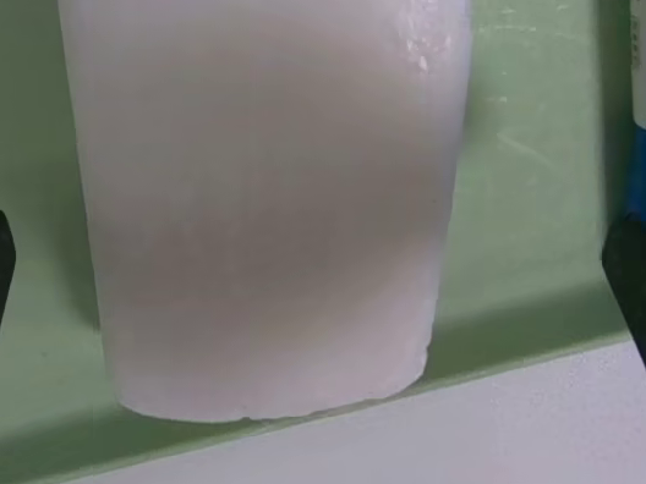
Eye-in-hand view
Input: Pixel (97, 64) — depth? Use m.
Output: 0.110 m
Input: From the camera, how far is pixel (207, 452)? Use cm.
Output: 18.5 cm
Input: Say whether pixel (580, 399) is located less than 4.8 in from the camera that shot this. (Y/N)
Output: N
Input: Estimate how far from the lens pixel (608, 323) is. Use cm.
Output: 17.2 cm
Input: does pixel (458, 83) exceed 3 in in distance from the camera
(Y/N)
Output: Y
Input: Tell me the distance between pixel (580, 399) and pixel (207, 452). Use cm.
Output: 9.0 cm
